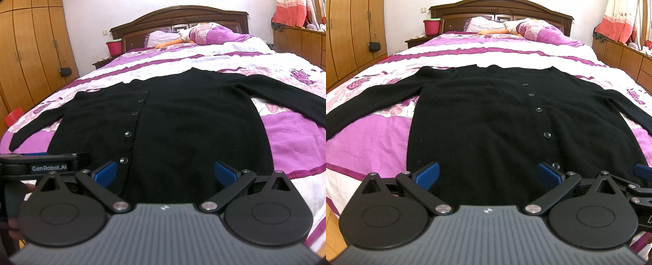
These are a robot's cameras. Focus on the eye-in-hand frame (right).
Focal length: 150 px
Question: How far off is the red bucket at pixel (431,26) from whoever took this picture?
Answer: 1.66 meters

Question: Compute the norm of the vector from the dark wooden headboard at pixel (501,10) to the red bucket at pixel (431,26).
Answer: 1.00 meters

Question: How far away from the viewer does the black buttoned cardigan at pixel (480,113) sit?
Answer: 0.25 meters

